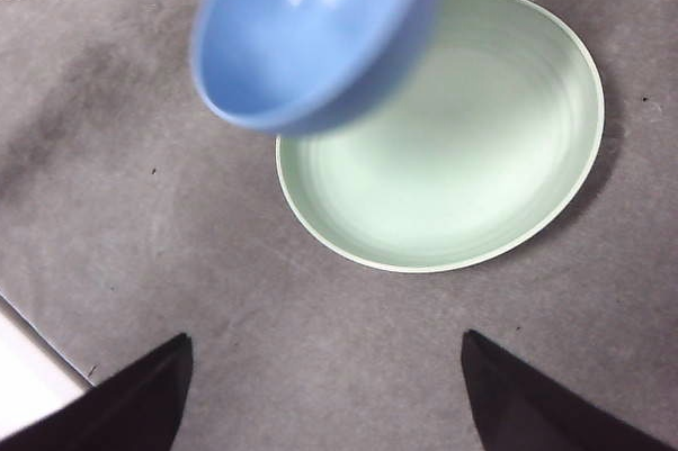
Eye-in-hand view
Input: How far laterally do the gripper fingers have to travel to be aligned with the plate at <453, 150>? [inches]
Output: Around 3.2 in right.
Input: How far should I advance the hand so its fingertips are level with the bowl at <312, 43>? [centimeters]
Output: Still 22.5 cm.
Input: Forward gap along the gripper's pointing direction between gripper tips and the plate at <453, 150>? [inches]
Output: Approximately 8.7 in.
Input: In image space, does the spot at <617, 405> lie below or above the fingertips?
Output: The spot at <617, 405> appears below the fingertips in the image.
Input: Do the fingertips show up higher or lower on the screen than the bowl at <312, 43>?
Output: The fingertips are lower in the picture.
